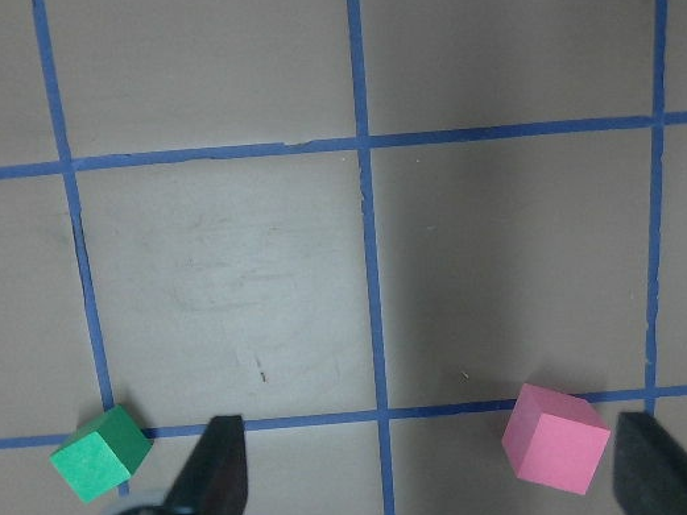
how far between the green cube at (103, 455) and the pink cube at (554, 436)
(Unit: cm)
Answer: About 36.1cm, straight-line.
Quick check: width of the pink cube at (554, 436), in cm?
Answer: 7.9cm, roughly.
